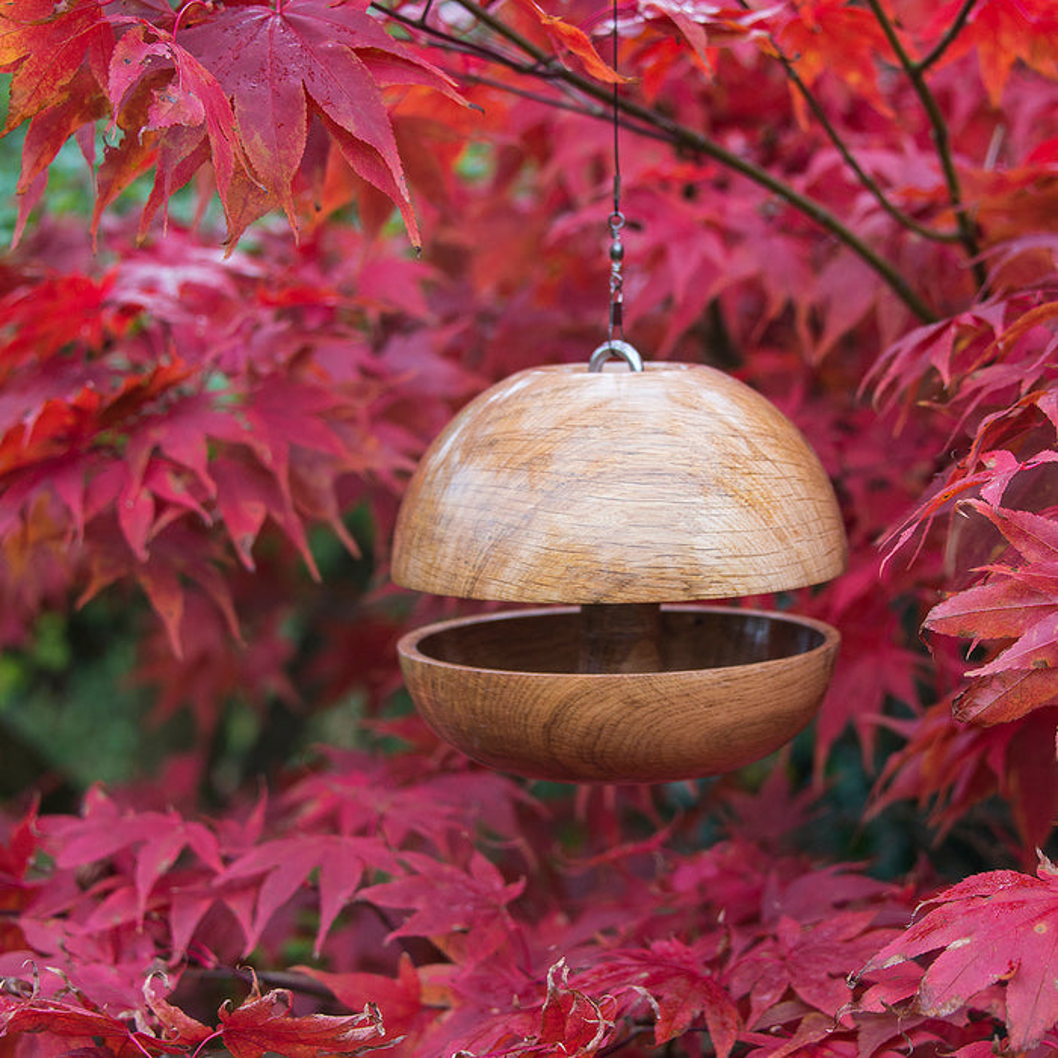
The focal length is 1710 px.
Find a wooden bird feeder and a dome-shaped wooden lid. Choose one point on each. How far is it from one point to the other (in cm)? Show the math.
Wooden bird feeder: at (620, 573), depth ~ 55.9 cm
Dome-shaped wooden lid: at (615, 494), depth ~ 56.9 cm
Difference across the image ~ 2.6 cm
Depth difference = 56.9 - 55.9 = 1.0 cm
Straight-line distance = sqrt(difference across the image**2 + depth difference**2) = sqrt(2.6**2 + 1.0**2) = 2.8 cm
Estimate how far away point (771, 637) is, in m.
0.69
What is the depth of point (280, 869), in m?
0.70
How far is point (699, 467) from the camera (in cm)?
57.7
